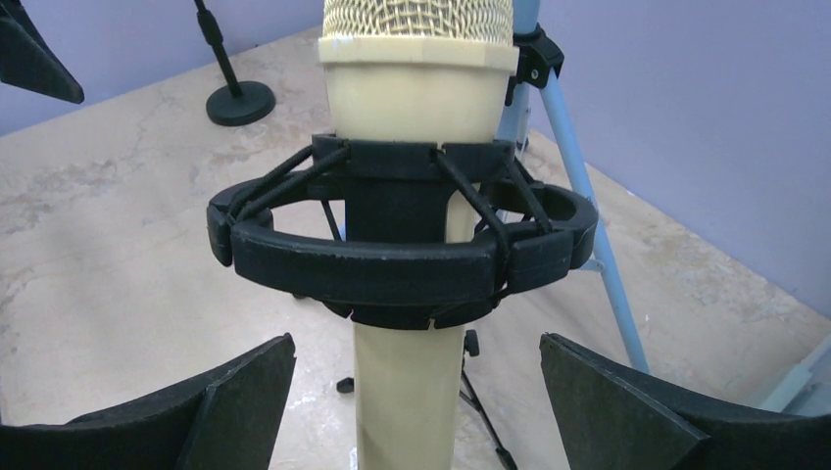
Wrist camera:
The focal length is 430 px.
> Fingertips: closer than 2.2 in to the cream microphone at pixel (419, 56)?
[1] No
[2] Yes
1
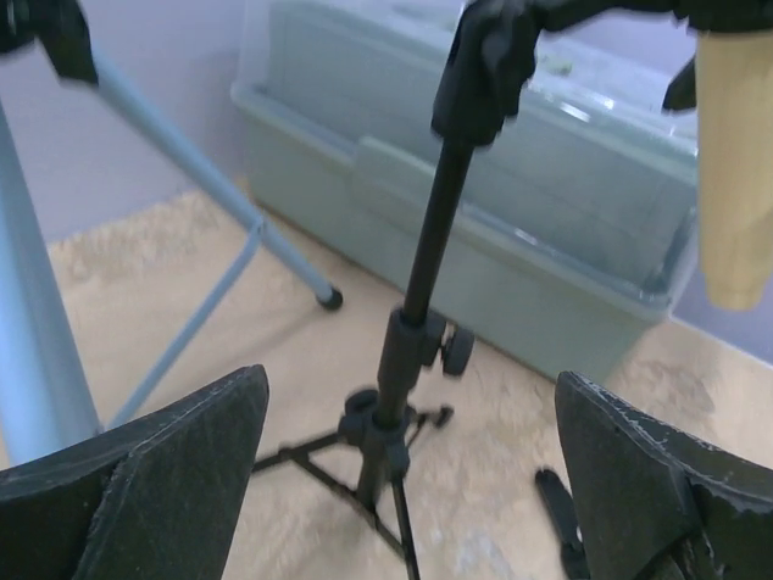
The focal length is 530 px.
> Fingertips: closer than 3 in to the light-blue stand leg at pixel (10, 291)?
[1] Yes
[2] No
2
